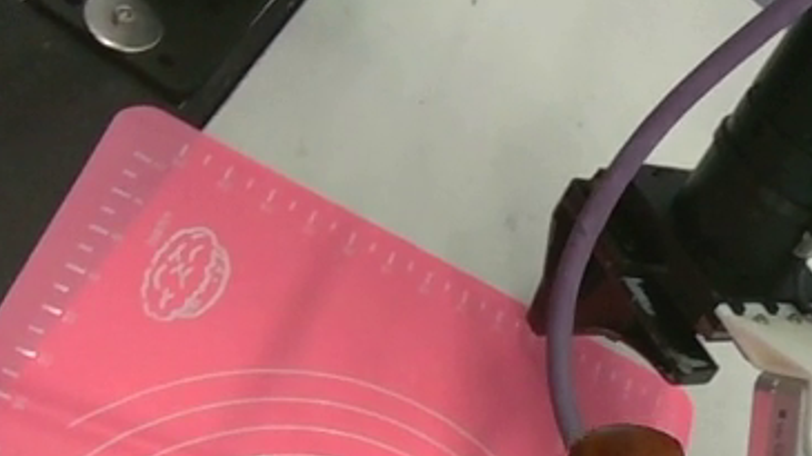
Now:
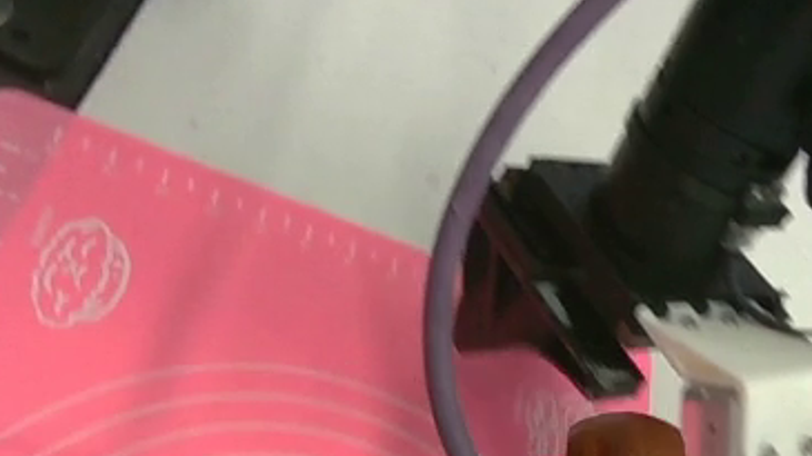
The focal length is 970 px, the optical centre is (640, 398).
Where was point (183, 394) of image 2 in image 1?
[260, 393]
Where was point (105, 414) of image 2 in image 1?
[190, 403]
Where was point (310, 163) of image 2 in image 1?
[401, 195]
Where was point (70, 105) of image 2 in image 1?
[197, 125]
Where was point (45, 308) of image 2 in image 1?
[152, 302]
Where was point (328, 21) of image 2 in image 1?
[435, 66]
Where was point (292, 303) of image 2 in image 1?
[368, 321]
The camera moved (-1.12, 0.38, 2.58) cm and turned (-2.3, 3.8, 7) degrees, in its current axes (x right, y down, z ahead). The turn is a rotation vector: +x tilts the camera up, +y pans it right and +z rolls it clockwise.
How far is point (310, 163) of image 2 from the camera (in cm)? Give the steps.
In image 1: (401, 195)
Lens distortion: small
Corrected for the turn = (401, 195) rotated by (2.3, -3.8, -7) degrees = (303, 185)
Parallax in y = 185 - 163 = 22 px
Pixels from centre = 185 - 398 = -213 px
Depth = (focal length * move down - pixels from centre * move ahead) / parallax = (970 * 0.38 - (-213) * 2.58) / 22 = (368.6 - (-549.54)) / 22 = 918.14 / 22 = 41.7 cm
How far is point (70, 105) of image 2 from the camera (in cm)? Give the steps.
In image 1: (197, 125)
Lens distortion: too large to triangulate
Depth ~ 36.9 cm
